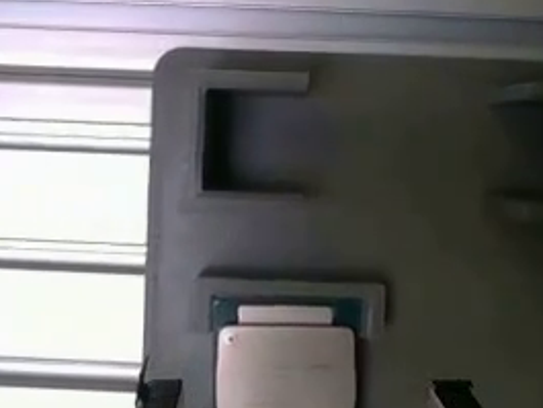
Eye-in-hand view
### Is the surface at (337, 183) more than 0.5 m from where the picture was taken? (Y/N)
N.

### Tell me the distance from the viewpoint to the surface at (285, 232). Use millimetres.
Around 259 mm.

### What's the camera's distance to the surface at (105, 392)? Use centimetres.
Around 27.0 cm.

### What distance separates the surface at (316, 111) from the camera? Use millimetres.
Around 256 mm.

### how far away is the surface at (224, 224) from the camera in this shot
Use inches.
Around 10.1 in.

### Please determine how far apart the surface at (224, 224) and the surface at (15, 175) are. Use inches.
Around 2.8 in.

